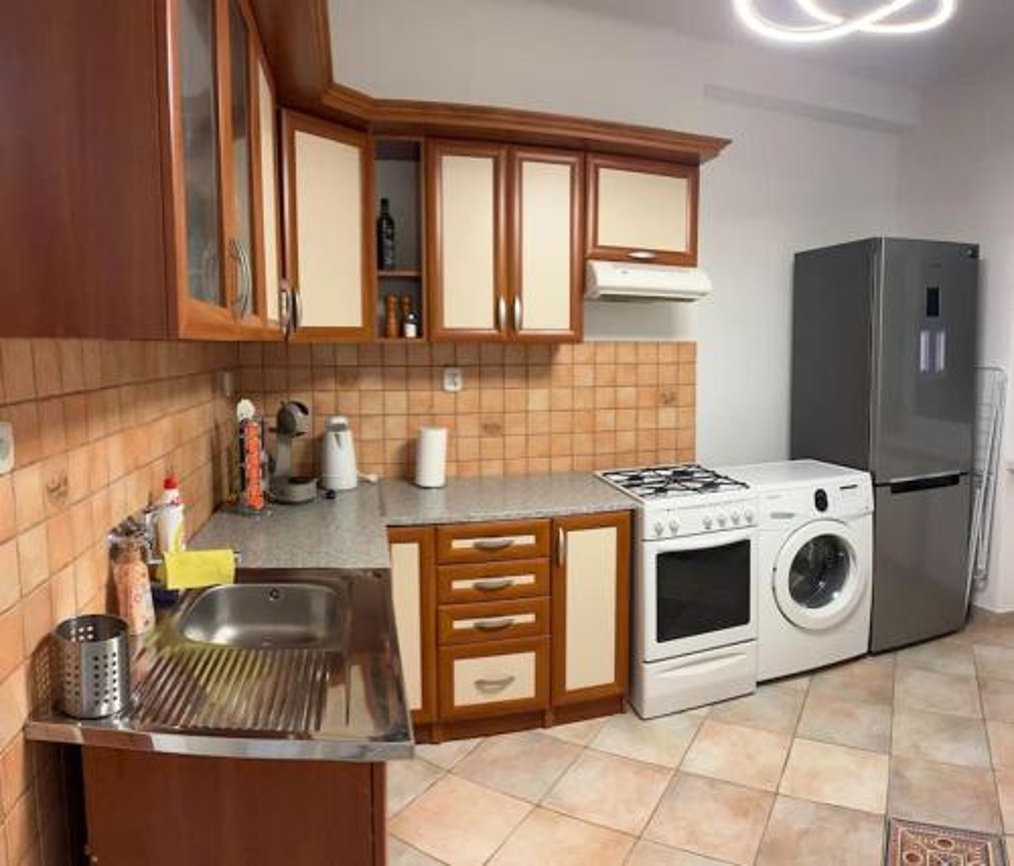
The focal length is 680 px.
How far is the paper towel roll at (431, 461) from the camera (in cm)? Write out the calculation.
Edges: (432, 426), (429, 488)
Physical size ≈ 23.5 cm
Apparent size = sqrt((432 - 429)^2 + (488 - 426)^2) = 62 px
Distance = focal length * physical size / apparent size = 680 * 23.5 / 62 = 257.7 cm
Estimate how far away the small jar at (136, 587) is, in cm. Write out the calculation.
Edges: (125, 538), (138, 636)
Physical size ≈ 18.1 cm
Apparent size = sqrt((138 - 125)^2 + (636 - 538)^2) = 99 px
Distance = focal length * physical size / apparent size = 680 * 18.1 / 99 = 124.3 cm
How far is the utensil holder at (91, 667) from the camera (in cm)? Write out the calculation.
Edges: (91, 613), (91, 720)
Physical size ≈ 15.3 cm
Apparent size = 720 - 613 = 107 px
Distance = focal length * physical size / apparent size = 680 * 15.3 / 107 = 97.2 cm
